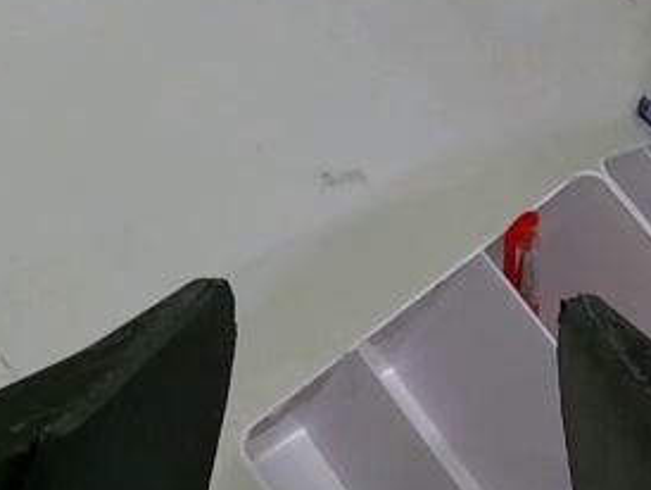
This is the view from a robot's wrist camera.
Between the surface at (383, 158) and the surface at (65, 479), the one closer to the camera is the surface at (65, 479).
Between the surface at (414, 124) and the surface at (580, 400), the one closer to the camera is the surface at (580, 400).
Between the surface at (573, 77) and the surface at (231, 200), the one closer to the camera is the surface at (231, 200).
Along the camera's viewing axis, the surface at (559, 44) is 22 inches out.
Measured in 3D, the distance from the surface at (559, 44) to the surface at (65, 479) is 20 inches.
